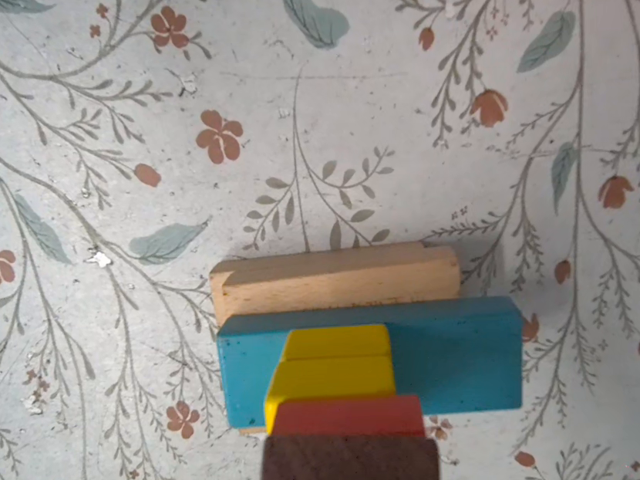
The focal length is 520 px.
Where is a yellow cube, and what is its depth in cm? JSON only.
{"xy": [322, 377], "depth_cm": 12.2}
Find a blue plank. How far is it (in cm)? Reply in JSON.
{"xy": [456, 339], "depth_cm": 15.1}
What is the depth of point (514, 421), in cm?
20.6
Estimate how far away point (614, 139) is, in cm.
18.1
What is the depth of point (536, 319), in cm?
19.6
